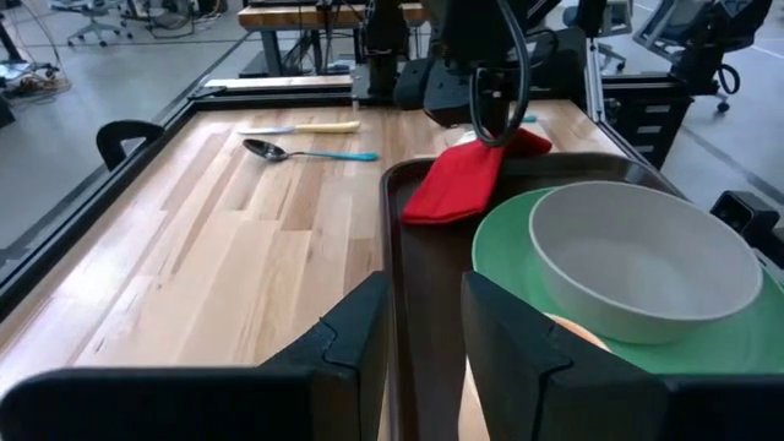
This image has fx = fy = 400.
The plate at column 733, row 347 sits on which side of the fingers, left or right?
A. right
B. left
A. right
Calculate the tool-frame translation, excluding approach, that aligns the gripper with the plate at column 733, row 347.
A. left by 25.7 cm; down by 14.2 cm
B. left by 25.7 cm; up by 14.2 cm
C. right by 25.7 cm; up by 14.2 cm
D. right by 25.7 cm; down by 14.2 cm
D. right by 25.7 cm; down by 14.2 cm
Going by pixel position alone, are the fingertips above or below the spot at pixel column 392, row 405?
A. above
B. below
A. above
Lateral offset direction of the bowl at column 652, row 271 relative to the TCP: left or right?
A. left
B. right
B. right
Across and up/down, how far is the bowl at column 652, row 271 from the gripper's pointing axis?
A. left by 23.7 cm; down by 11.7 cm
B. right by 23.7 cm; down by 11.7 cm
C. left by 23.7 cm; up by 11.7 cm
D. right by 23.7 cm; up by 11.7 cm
B. right by 23.7 cm; down by 11.7 cm
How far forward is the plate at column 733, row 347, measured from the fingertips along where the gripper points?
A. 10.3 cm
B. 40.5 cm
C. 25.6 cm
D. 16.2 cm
D. 16.2 cm
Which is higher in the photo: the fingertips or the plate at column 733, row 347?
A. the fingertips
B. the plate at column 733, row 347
A. the fingertips
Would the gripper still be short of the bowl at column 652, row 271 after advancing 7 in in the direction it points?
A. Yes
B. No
A. Yes
